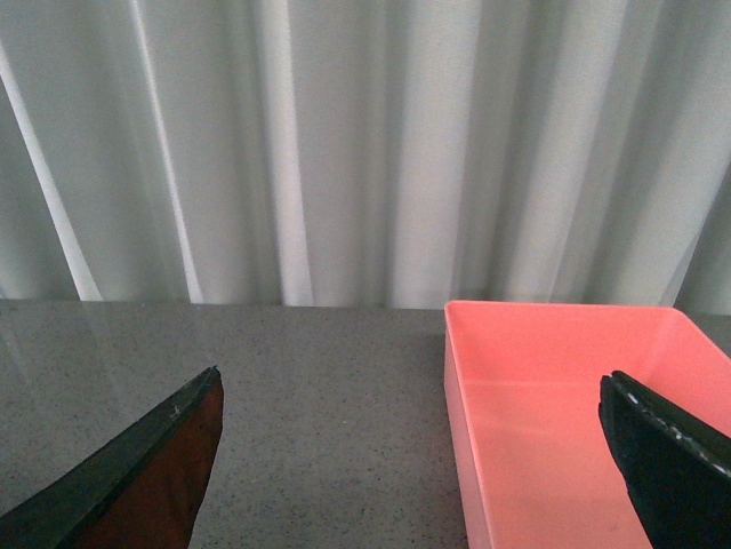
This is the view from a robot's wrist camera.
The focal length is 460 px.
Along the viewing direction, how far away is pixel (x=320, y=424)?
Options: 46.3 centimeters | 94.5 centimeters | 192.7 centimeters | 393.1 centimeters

46.3 centimeters

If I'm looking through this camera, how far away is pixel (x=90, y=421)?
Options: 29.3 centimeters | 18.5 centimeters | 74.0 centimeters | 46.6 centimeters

46.6 centimeters

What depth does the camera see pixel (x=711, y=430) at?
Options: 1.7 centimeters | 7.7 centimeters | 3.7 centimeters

7.7 centimeters

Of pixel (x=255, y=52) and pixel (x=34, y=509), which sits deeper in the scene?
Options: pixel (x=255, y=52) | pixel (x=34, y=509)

pixel (x=255, y=52)

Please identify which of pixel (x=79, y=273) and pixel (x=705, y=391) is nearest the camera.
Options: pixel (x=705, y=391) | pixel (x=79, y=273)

pixel (x=705, y=391)

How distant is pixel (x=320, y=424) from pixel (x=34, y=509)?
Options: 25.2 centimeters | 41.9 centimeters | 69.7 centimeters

41.9 centimeters

